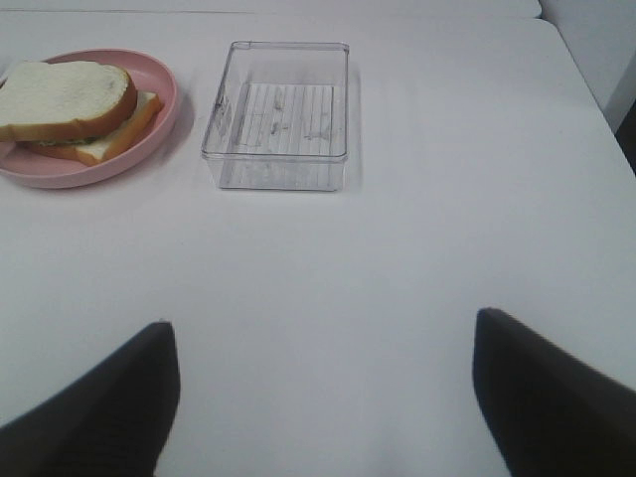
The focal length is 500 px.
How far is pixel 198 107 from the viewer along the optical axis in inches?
21.94

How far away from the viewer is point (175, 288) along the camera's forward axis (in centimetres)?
40.6

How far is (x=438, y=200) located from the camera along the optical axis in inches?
18.22

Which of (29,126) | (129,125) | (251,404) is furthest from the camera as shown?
(129,125)

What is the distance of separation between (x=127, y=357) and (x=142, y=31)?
2.146 ft

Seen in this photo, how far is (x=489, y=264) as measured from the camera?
1.364ft

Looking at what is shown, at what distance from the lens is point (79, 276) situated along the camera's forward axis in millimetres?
416

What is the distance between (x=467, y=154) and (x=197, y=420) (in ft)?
1.140

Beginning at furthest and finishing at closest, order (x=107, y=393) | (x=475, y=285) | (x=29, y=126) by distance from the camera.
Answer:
(x=29, y=126)
(x=475, y=285)
(x=107, y=393)

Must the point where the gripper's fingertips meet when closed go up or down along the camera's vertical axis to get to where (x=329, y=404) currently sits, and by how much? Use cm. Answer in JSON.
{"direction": "down", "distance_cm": 9.6}

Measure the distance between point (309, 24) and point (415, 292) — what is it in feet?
1.387

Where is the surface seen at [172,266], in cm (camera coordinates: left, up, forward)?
(12.4, -4.0, 42.1)

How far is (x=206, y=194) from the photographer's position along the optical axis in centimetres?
47.3

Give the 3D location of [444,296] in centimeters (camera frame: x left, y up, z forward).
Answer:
(-10.0, -6.1, 39.6)

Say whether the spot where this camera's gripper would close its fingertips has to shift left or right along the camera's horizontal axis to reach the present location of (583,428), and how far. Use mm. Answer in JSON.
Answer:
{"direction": "right", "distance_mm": 40}

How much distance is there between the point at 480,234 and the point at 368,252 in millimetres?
101

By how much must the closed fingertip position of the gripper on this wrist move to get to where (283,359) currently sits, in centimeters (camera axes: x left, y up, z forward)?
(2.6, -7.1, 24.5)

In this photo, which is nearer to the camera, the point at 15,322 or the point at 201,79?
the point at 15,322

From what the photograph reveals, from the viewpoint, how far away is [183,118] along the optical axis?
0.545 m

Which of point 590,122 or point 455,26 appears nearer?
point 590,122

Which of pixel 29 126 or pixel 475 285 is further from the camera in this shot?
pixel 29 126

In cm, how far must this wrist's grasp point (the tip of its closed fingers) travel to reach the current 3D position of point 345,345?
25.9

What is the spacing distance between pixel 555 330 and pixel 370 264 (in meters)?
0.148

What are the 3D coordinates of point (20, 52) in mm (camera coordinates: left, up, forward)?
(376, 211, 632)

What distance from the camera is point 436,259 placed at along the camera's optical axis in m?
0.420

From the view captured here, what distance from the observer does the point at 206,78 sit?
593 millimetres

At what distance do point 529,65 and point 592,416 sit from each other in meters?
0.600
